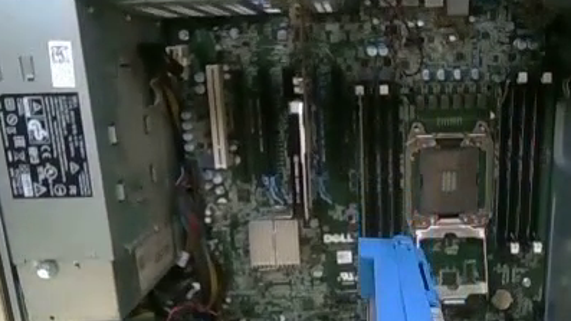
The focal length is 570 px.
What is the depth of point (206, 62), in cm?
47.2
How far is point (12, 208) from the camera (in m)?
0.36
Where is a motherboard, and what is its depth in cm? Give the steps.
Location: (384, 108)
Edge pixels: (191, 167), (551, 146)
Span in pixels = sqrt((551 - 191)^2 + (167 - 146)^2) = 361 px
Actual span: about 31.6 cm
Depth = focal length * actual span / span in pixels = 570 * 31.6 / 361 = 49.9 cm
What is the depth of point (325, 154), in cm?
49.7
